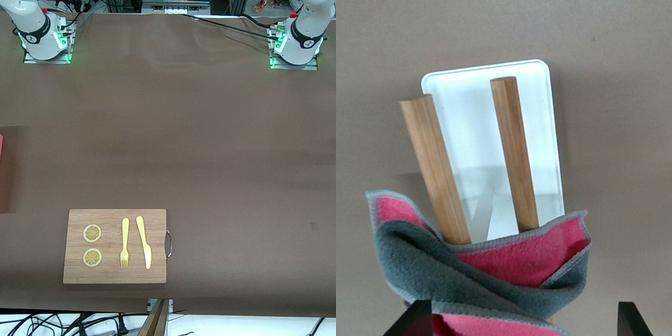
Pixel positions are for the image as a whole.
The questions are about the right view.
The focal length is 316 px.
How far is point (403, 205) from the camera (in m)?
0.18
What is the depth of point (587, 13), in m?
0.25
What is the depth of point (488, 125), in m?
0.28
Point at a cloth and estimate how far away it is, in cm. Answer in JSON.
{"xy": [502, 314], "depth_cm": 17.1}
